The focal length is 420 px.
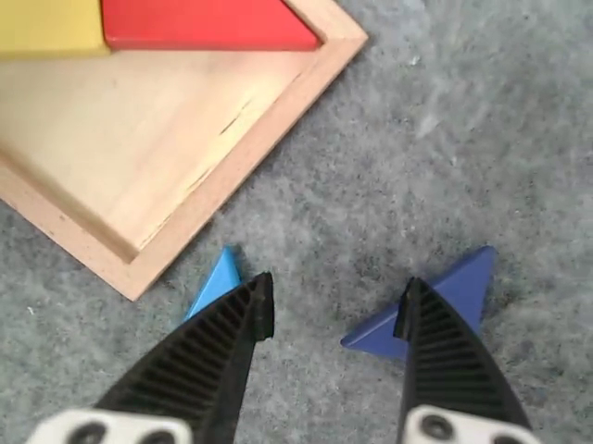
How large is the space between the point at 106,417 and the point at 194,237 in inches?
3.22

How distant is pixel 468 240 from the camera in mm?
162

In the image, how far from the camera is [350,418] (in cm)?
16.5

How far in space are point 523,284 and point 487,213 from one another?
0.106 ft

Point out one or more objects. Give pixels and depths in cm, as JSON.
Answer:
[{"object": "light blue triangle", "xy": [215, 282], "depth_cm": 14.8}]

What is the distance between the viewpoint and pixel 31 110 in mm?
141

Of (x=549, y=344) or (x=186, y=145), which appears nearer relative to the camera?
(x=186, y=145)

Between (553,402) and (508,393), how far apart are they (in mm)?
114

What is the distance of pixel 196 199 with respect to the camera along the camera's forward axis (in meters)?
0.147

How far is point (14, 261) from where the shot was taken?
148 mm

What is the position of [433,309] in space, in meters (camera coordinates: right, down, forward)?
(0.034, 0.023, 0.112)

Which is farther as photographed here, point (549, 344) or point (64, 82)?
point (549, 344)

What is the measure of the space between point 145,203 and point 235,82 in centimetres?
5.3

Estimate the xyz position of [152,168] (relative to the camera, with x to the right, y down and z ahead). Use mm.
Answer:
(-54, -19, 148)

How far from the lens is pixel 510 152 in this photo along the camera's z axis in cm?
15.9

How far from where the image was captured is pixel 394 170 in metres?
0.156

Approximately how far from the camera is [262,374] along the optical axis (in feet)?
0.527
